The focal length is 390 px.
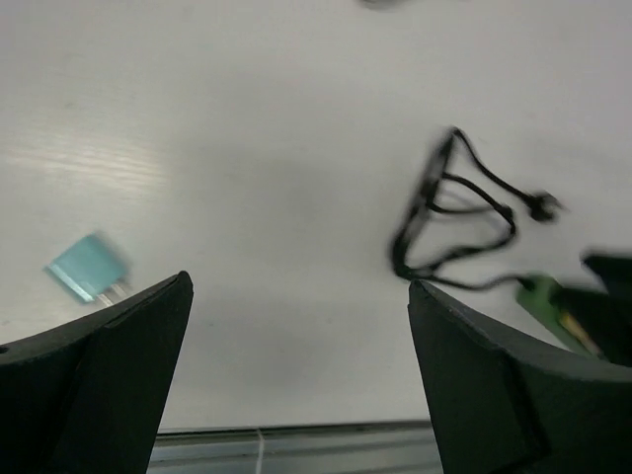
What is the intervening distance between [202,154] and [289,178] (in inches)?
3.42

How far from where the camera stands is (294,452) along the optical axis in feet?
1.294

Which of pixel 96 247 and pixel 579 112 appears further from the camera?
pixel 579 112

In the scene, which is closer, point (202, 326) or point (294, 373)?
point (202, 326)

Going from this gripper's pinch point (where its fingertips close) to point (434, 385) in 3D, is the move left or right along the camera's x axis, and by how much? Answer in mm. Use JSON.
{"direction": "right", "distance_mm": 42}

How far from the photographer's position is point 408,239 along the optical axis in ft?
1.373

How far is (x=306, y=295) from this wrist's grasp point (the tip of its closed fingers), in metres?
0.253

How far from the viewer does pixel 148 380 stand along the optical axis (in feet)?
0.365

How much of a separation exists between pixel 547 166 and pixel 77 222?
1.862 ft

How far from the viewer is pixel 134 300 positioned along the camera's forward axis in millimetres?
113

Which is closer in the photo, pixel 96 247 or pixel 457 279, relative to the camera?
pixel 96 247

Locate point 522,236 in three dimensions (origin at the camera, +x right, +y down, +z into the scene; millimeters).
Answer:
(278, -4, 513)

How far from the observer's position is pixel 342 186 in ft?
1.354

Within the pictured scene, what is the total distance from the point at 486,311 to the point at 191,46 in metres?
0.450

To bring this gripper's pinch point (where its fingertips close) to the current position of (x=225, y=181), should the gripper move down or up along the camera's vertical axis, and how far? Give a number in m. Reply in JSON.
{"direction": "up", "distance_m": 0.073}

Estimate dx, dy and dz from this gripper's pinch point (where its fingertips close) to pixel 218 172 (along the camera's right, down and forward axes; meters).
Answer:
(-0.085, -0.081, 0.216)

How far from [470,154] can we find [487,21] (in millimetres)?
178

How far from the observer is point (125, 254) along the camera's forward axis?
0.336 meters

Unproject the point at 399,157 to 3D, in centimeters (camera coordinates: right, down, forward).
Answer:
(9.6, -9.3, 43.9)

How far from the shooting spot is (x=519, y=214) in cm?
51.0

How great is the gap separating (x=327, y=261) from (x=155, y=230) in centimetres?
17.1

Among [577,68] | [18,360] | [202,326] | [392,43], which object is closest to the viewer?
[18,360]

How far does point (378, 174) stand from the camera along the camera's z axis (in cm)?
42.9

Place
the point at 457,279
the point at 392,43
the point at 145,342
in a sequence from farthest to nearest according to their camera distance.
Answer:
the point at 457,279, the point at 392,43, the point at 145,342

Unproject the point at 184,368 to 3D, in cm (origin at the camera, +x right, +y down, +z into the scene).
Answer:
(-12.1, 11.9, 35.5)

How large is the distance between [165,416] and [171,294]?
27.8 centimetres

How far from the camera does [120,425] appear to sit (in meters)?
0.096
